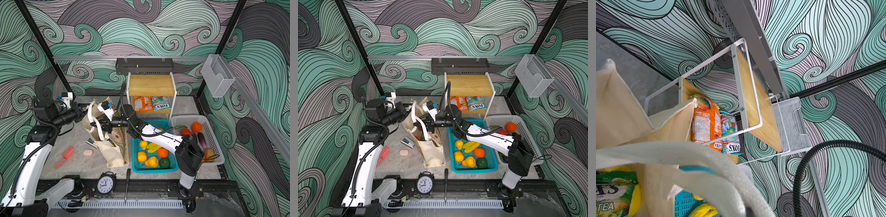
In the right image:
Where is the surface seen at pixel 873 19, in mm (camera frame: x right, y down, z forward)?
(463, -287, 605)

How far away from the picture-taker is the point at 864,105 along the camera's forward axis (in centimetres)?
80.2

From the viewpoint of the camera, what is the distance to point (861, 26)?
622 mm

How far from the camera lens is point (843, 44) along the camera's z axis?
68.0cm

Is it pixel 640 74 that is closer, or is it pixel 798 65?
pixel 640 74

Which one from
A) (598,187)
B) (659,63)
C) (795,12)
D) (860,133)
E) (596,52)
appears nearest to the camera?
(598,187)

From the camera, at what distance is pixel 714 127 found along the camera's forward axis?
0.46m

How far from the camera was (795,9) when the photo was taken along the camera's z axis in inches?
20.75

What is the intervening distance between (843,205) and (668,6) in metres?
0.97

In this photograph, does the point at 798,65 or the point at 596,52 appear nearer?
the point at 596,52

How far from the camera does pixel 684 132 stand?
20.4cm

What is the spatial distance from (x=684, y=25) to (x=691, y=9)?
0.05 meters

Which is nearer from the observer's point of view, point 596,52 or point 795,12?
point 596,52

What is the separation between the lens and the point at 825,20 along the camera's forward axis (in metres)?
0.57

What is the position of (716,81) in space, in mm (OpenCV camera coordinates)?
(-119, -118, 757)

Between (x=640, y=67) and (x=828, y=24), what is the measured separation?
2.152 feet

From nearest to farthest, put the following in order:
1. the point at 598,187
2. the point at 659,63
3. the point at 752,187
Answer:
1. the point at 752,187
2. the point at 598,187
3. the point at 659,63

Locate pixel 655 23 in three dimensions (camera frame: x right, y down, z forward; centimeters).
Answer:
(-25.8, -23.7, 48.7)

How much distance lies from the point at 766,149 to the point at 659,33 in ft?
2.38

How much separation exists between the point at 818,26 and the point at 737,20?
385 mm

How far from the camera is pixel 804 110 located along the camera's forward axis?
35.71 inches

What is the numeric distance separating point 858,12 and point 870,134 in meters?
0.49

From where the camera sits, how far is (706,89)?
78.8cm
